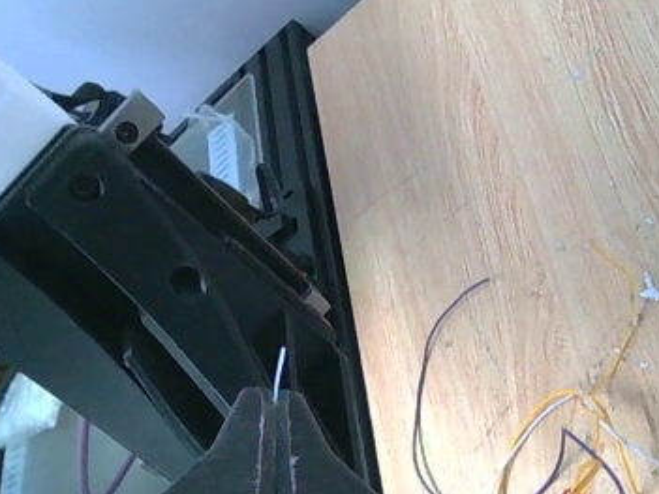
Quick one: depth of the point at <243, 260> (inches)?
8 in
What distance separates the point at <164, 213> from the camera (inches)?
7 in
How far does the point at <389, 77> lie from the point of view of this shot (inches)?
24 in
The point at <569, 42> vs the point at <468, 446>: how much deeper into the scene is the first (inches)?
3 in
